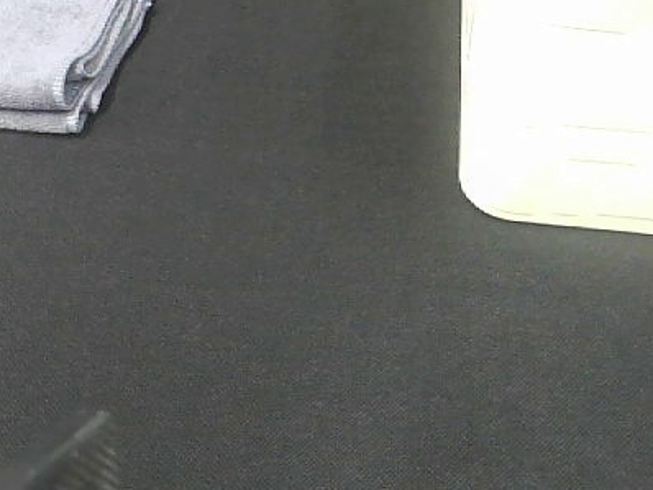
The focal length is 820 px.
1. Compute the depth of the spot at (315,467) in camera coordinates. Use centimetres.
That's 37.7 centimetres.
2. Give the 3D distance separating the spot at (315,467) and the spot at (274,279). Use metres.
Around 0.111 metres, point to point.
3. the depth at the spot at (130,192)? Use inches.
Around 19.1 inches.
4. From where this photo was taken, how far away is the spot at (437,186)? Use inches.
Maybe 19.4 inches.
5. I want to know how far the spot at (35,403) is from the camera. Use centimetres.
Looks like 39.8 centimetres.
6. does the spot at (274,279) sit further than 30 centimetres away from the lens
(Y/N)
Y
